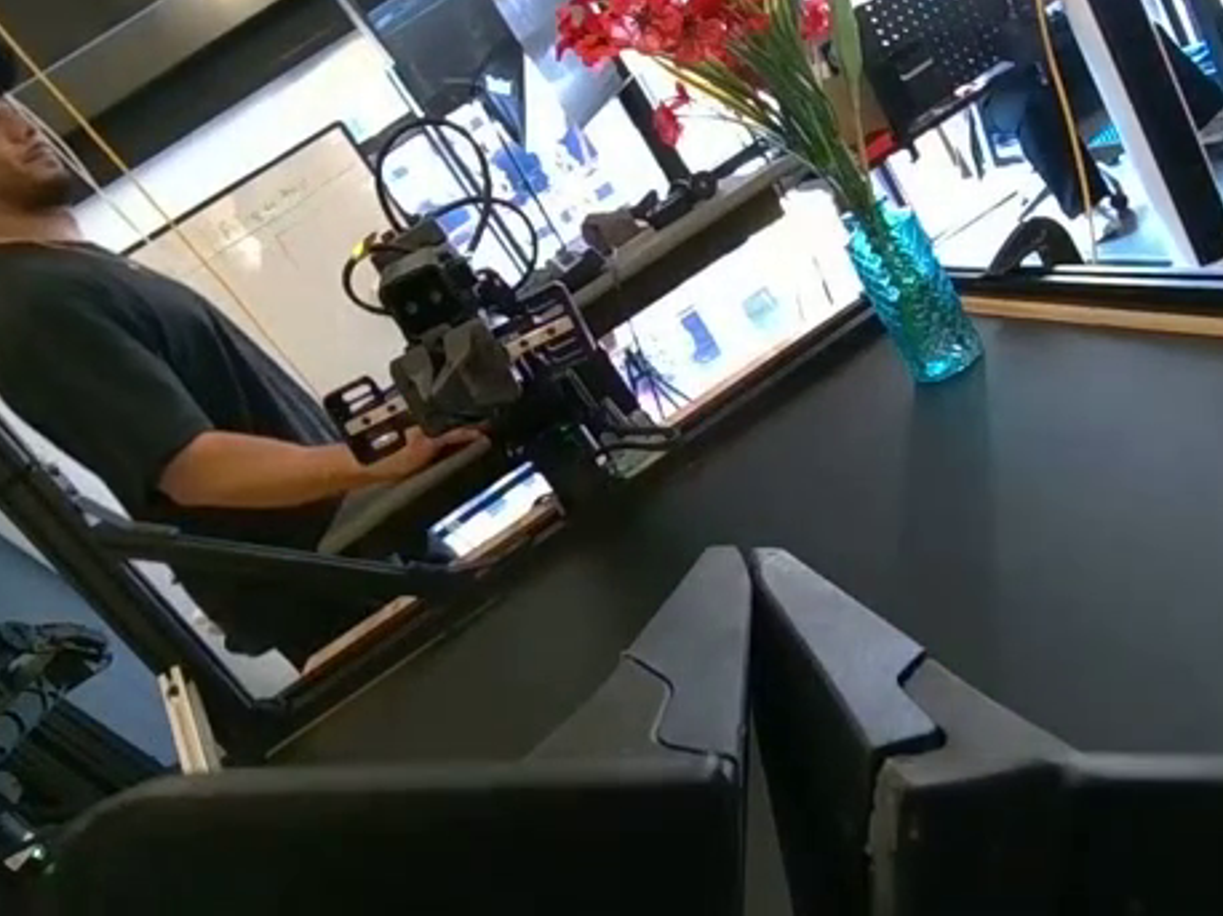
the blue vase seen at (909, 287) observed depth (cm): 60.0
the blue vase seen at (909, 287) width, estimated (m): 0.054
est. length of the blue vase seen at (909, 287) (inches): 4.9
